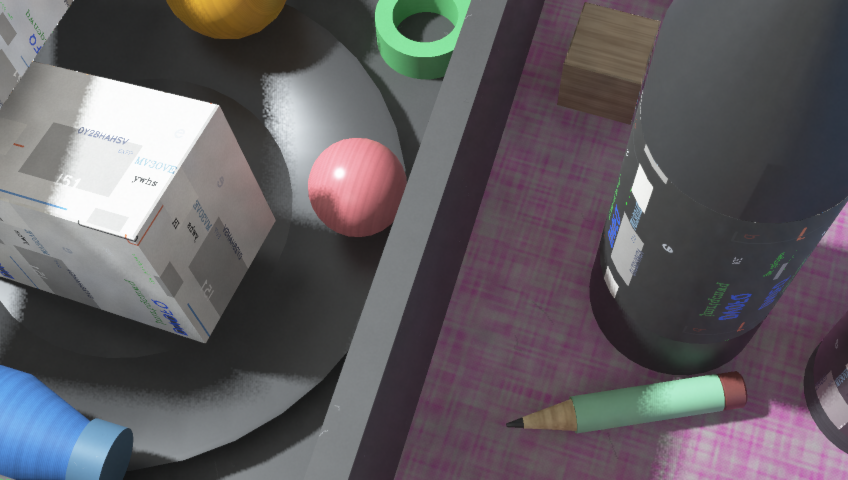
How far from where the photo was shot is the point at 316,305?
0.489 m

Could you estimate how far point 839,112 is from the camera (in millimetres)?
307

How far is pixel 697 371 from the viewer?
0.484 meters

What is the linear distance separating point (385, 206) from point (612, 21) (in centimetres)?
14.4

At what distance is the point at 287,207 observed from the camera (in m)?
0.518

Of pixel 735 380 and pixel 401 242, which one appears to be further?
pixel 735 380

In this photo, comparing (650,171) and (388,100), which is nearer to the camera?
(650,171)

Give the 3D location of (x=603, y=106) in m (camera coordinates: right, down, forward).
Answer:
(0.085, -0.063, 0.534)

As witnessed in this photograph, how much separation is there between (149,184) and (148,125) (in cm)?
2.9

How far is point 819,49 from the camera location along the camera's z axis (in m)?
0.294

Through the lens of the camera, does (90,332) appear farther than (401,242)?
Yes

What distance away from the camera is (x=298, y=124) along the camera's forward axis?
0.532 meters

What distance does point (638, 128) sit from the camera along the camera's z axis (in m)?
0.373

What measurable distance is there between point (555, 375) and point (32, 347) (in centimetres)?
22.7

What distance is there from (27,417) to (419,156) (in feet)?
0.582

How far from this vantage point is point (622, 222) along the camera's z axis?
416mm

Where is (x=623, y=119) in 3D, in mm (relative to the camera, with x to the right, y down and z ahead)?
(95, -58, 538)

